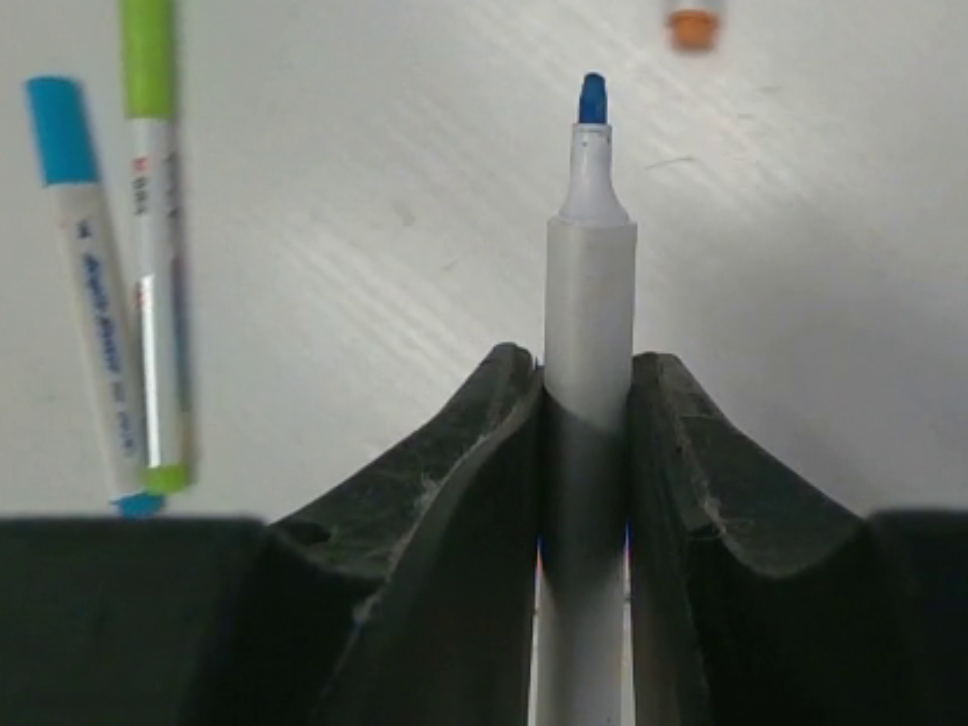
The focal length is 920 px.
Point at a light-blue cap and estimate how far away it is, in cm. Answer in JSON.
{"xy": [61, 129], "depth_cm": 24.5}
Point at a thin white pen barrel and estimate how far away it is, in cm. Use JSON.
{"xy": [589, 252], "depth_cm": 13.5}
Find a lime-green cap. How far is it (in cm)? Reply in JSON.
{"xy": [150, 38], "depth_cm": 23.9}
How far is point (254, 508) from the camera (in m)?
0.244
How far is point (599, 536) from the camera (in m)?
0.133
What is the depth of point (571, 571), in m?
0.133
